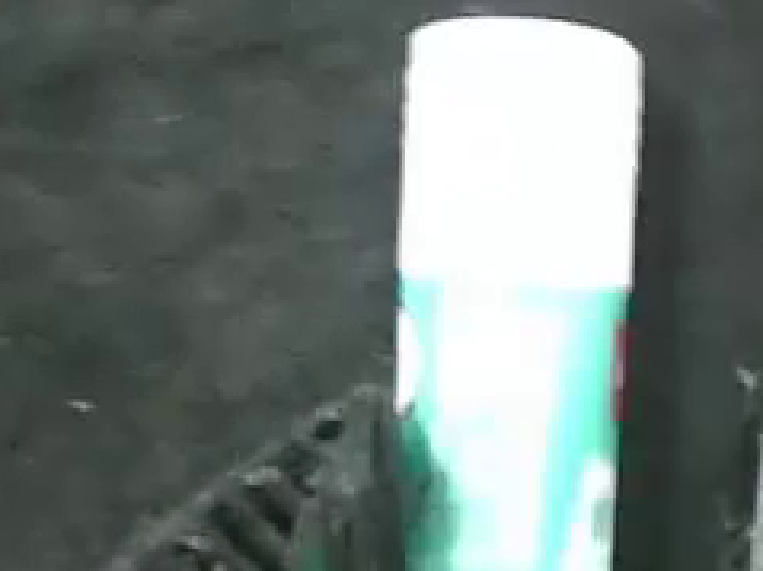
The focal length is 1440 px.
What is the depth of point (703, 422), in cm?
14.4
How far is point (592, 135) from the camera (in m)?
0.131
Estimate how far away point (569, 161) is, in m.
0.129
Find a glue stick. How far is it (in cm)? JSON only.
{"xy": [512, 208], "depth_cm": 12.8}
